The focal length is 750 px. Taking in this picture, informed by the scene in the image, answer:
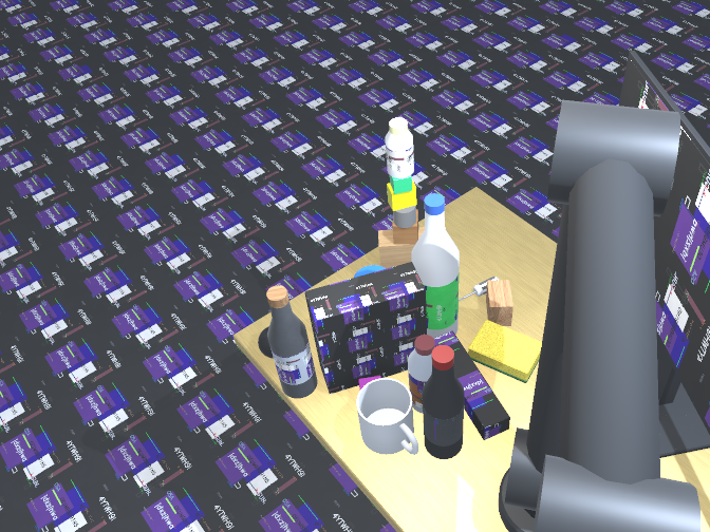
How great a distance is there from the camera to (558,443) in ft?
3.008

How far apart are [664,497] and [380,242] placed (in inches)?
35.24

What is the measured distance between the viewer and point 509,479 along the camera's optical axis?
0.968 meters

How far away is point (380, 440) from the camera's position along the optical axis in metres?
1.130

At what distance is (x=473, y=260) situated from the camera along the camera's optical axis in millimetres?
1421

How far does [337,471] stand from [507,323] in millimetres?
776

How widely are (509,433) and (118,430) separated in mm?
1233

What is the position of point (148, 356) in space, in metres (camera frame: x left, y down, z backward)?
(0.589, 0.258, -2.186)

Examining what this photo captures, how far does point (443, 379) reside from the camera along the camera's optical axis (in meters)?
1.013

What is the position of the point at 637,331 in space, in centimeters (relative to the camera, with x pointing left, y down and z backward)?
(-23.5, 5.5, -61.0)

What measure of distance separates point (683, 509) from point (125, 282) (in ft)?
6.898

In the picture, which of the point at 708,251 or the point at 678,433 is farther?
the point at 678,433

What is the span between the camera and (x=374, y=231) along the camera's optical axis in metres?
2.454

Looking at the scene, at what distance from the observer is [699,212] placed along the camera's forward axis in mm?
908

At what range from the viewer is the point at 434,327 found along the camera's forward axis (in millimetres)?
1261

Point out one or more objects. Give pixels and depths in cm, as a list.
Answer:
- cylinder [405, 216]: 132.2 cm
- block [499, 302]: 127.6 cm
- box [367, 324]: 114.4 cm
